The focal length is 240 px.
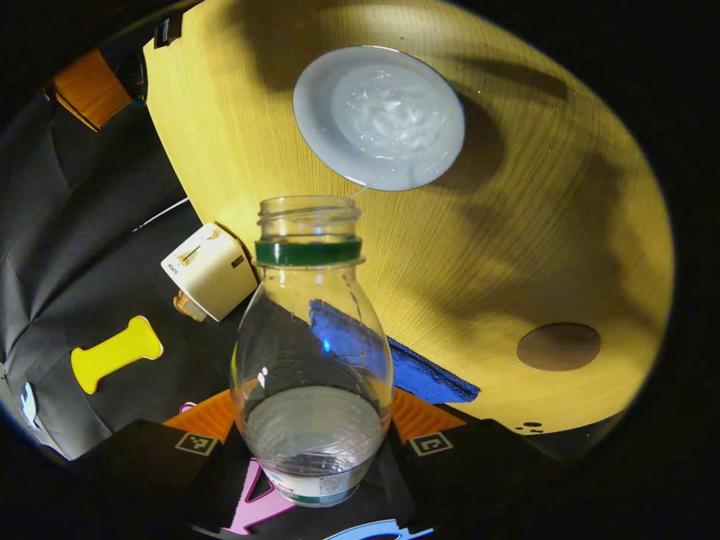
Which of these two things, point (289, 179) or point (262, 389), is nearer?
point (262, 389)

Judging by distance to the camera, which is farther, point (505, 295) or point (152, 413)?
point (152, 413)

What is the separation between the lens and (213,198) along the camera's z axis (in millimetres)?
335

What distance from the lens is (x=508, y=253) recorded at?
151 mm

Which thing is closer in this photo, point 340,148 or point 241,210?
point 340,148

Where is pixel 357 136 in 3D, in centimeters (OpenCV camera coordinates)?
(0.2, -7.3, 10.1)

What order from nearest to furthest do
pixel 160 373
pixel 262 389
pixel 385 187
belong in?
pixel 262 389, pixel 385 187, pixel 160 373

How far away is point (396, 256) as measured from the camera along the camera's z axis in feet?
0.753

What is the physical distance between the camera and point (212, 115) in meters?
0.160

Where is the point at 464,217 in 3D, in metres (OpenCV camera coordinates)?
(0.074, -0.040, 0.153)

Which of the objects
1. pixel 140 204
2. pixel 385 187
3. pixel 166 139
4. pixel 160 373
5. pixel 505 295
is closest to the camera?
pixel 385 187

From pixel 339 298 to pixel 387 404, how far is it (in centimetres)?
5.1

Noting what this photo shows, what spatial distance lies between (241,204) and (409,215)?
0.244m

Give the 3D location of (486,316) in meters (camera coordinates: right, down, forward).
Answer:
(0.129, 0.051, 0.213)

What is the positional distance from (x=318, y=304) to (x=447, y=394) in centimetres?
41.2

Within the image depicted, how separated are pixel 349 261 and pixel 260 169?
201mm

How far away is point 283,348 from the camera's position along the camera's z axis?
69 millimetres

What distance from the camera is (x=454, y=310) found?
236 millimetres

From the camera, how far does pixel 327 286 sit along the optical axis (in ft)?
0.249

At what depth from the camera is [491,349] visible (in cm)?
24.6

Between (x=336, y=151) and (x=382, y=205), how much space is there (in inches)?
3.55

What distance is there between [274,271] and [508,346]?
0.876 feet

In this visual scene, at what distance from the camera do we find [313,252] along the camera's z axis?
0.072 metres
